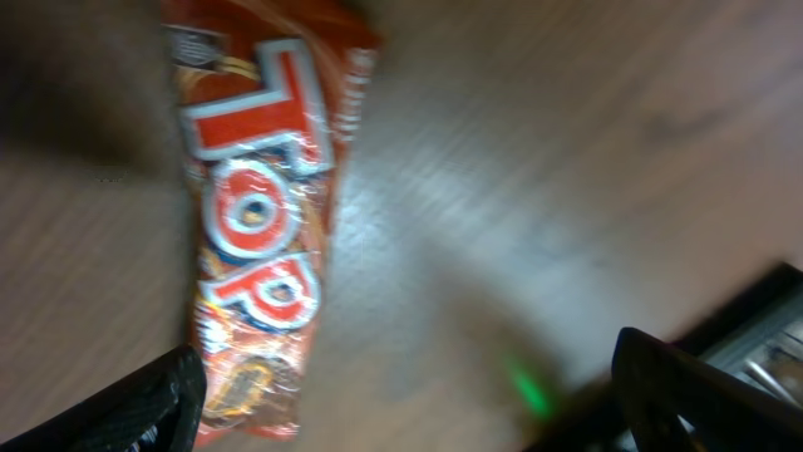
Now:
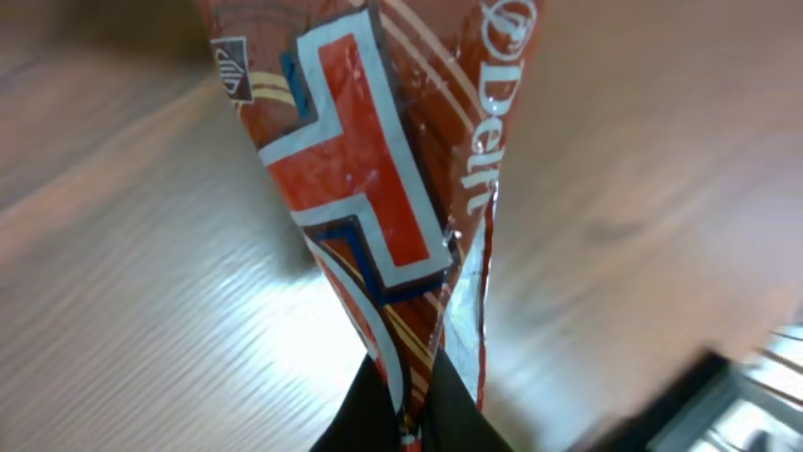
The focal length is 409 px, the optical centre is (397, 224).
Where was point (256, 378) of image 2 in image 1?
hidden
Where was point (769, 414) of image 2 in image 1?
out of view
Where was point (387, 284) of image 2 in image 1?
moved
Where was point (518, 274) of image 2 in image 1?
[527, 200]
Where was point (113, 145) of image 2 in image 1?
out of view
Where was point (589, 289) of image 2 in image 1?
[631, 209]
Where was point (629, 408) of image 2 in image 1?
[667, 335]
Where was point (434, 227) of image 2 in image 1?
moved
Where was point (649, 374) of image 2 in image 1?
[699, 298]
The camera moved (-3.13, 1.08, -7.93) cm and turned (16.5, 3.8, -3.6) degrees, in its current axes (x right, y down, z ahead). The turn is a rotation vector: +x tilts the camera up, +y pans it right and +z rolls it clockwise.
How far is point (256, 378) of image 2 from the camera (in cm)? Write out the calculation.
Match in image 1: hidden, so can't triangulate
Depth: about 20.4 cm
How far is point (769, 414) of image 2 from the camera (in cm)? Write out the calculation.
Match in image 1: out of view, so can't triangulate
Depth: about 36.4 cm
